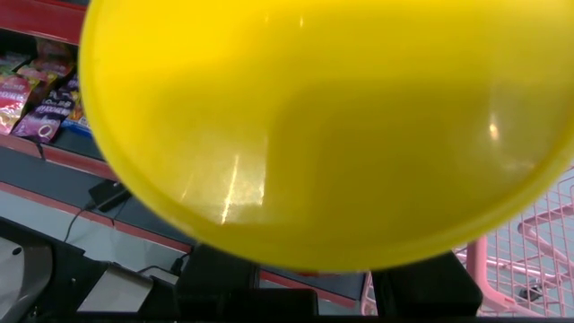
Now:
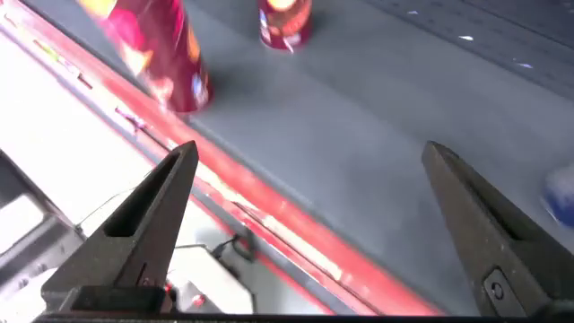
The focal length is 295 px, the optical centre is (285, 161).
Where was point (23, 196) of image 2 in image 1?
out of view
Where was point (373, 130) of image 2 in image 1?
out of view
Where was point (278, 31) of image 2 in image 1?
out of view
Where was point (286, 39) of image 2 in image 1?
out of view
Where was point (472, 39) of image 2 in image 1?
out of view
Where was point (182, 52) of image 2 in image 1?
out of view
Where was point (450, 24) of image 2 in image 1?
out of view
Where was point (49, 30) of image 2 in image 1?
out of view
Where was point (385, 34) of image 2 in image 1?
out of view
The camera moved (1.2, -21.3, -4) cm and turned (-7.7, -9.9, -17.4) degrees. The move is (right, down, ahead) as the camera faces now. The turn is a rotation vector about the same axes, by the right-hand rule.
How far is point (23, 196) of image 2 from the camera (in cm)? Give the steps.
Match in image 1: out of view, so can't triangulate
Depth ≈ 42.8 cm
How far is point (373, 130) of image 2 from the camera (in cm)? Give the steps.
Match in image 1: out of view, so can't triangulate
Depth ≈ 33.4 cm
